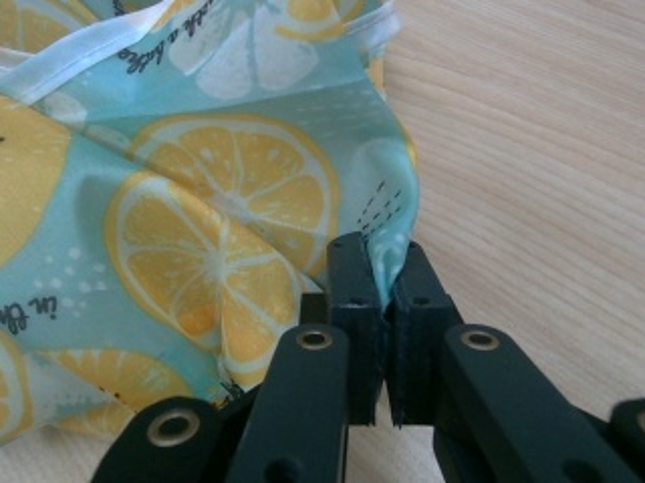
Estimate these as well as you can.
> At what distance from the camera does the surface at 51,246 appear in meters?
0.131 metres
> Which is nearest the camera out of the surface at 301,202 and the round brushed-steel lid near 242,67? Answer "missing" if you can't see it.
missing
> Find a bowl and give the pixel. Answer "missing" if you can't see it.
missing
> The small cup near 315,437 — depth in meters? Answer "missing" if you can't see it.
missing
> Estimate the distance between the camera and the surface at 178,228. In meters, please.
0.133 metres
